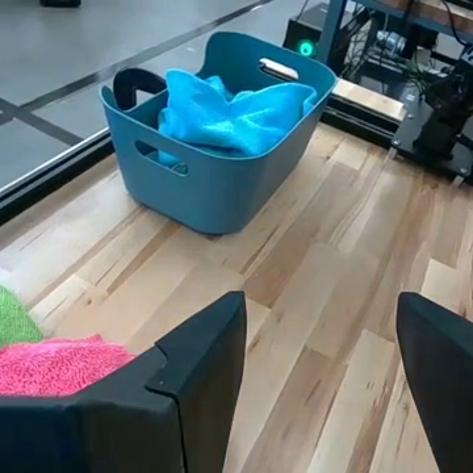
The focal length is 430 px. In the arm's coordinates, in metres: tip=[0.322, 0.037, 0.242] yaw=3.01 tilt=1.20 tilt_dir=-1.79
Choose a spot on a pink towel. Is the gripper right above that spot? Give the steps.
Pink towel: pixel (53, 367)
Where the gripper would land: below the picture
Offset right in the picture ≈ -0.127 m
Offset up in the picture ≈ 0.078 m
Picture right, in the arm's axes = (cos(yaw), sin(yaw)) = (cos(3.01), sin(3.01)) = (-0.991, 0.131)
Picture up, in the arm's axes = (-sin(yaw), cos(yaw)) = (-0.131, -0.991)
Move = offset right × picture right + offset up × picture up = -0.127 × (-0.991, 0.131) + 0.078 × (-0.131, -0.991) = (0.116, -0.094) m
New position = tip + move = (0.322, 0.037) + (0.116, -0.094) = (0.438, -0.057) m
Length of the move = √(0.116² + (-0.094)²) = 0.149 m
Lined up (within 0.02 m)? 0.149 ≥ 0.02, so no
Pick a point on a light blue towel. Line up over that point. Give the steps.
Light blue towel: pixel (227, 124)
Where the gripper would land: below the picture
Offset right in the picture ≈ -0.049 m
Offset up in the picture ≈ 0.379 m
Picture right, in the arm's axes = (cos(yaw), sin(yaw)) = (cos(3.01), sin(3.01)) = (-0.991, 0.131)
Picture up, in the arm's axes = (-sin(yaw), cos(yaw)) = (-0.131, -0.991)
Move = offset right × picture right + offset up × picture up = -0.049 × (-0.991, 0.131) + 0.379 × (-0.131, -0.991) = (-0.001, -0.382) m
New position = tip + move = (0.322, 0.037) + (-0.001, -0.382) = (0.321, -0.345) m
Length of the move = √((-0.001)² + (-0.382)²) = 0.382 m
Already lined up (within 0.02 m)? 0.382 ≥ 0.02, so no
